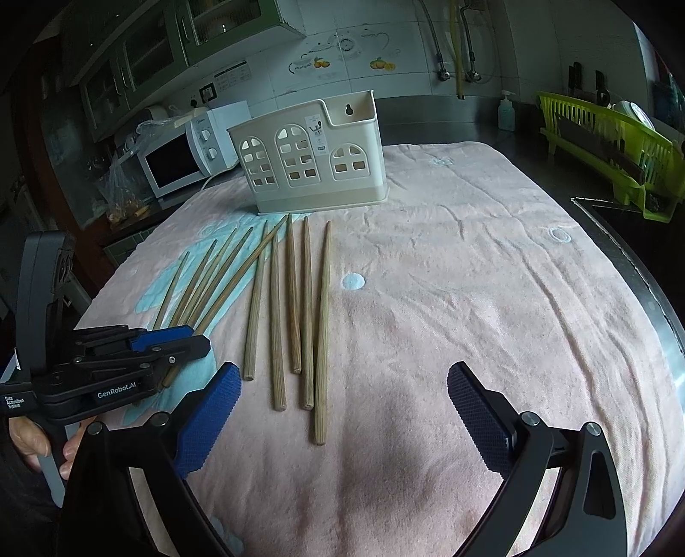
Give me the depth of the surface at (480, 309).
Maybe 0.170 m.
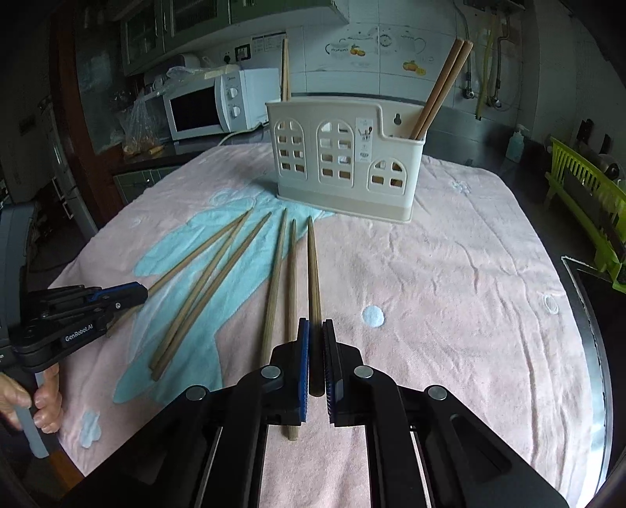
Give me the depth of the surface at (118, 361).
Maybe 0.164 m.
